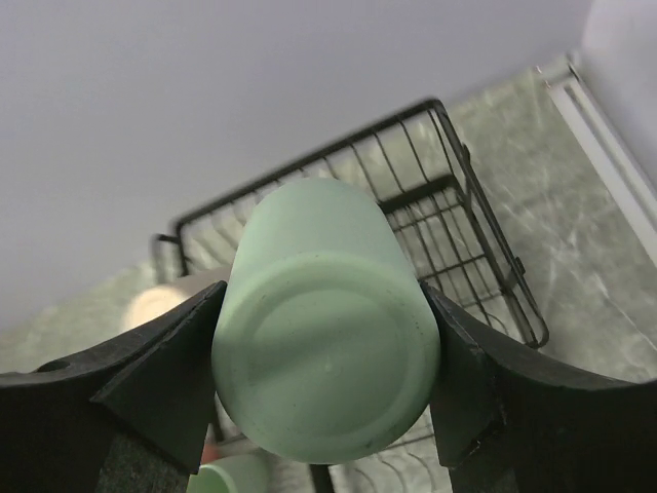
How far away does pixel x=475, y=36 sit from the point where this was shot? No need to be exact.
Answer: Looks like 18 in.
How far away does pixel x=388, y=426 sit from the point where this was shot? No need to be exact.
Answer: Looks like 4 in.
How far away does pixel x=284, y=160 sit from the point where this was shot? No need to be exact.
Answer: Looks like 23 in.
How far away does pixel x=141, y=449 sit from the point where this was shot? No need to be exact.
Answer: Looks like 3 in.
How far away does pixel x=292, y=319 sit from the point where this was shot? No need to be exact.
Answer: Looks like 4 in.
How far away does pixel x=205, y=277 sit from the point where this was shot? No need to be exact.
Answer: Looks like 11 in.
